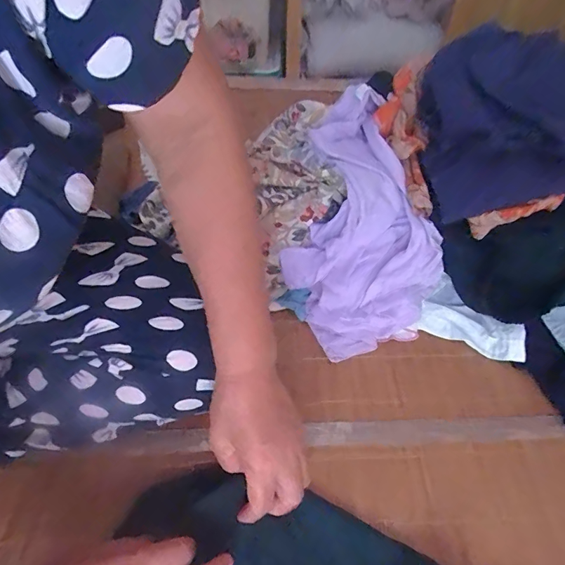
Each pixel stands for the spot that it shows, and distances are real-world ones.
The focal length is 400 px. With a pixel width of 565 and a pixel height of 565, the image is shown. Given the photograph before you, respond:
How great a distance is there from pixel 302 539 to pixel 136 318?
249 mm

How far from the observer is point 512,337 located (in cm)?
48.1

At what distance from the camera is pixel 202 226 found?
0.33 m

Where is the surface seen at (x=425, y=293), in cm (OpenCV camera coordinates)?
(19.8, 1.6, 54.4)

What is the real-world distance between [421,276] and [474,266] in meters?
0.12

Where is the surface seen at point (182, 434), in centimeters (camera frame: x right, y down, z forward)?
(-10.8, 16.5, 42.7)

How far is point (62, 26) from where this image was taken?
0.19 m

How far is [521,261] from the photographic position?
530 mm

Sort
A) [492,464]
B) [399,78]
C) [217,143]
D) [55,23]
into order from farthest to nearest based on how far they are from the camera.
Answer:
[399,78]
[492,464]
[217,143]
[55,23]

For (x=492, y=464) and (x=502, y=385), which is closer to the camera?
(x=492, y=464)

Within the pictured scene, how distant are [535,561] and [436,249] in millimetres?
333

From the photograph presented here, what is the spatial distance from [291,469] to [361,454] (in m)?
0.11

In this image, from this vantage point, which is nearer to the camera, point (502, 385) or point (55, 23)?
point (55, 23)

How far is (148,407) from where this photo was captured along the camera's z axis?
0.37m

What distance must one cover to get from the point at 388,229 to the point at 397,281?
7.2 centimetres

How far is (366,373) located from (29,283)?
1.185 ft

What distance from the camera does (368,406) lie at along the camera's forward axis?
0.45m

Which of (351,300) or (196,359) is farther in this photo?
(351,300)

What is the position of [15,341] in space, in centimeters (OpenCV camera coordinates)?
(-24.1, 5.4, 36.4)

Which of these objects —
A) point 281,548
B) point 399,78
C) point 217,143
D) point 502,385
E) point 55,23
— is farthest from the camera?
point 399,78

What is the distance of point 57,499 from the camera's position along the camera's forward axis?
37.4 centimetres

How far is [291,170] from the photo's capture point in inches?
22.22

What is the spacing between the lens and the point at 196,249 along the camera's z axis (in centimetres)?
33.8
